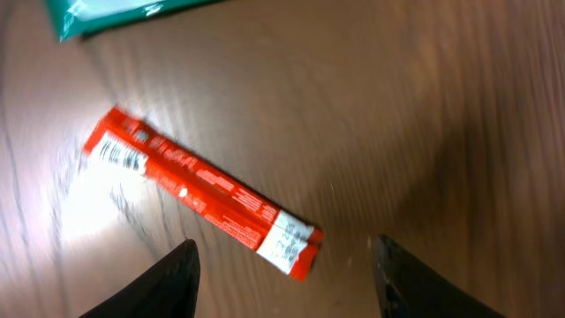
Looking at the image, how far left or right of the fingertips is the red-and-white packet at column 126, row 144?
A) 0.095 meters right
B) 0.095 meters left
B) 0.095 meters left
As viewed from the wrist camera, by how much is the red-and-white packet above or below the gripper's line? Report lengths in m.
0.006 meters up
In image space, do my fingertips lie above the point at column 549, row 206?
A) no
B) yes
A) no
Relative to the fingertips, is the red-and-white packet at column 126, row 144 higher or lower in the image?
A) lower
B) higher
B) higher
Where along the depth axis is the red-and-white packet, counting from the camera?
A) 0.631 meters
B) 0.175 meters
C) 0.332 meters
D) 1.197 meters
B) 0.175 meters
